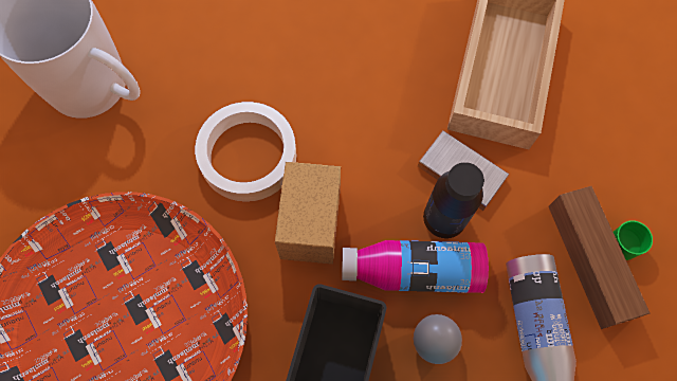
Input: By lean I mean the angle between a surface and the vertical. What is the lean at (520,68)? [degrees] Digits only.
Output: 90
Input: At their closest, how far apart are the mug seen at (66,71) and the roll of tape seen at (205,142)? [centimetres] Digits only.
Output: 6.7
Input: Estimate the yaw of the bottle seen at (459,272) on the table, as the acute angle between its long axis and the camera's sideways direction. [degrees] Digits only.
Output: 1
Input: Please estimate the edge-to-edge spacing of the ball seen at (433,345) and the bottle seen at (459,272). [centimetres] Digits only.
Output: 2.1
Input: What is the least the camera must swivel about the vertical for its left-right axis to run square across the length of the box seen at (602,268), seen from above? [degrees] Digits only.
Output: 18
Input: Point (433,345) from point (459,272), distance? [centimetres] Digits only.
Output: 6.8
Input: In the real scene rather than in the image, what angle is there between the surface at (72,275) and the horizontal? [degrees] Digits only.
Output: 0
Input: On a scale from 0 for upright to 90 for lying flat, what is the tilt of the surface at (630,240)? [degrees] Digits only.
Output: 89
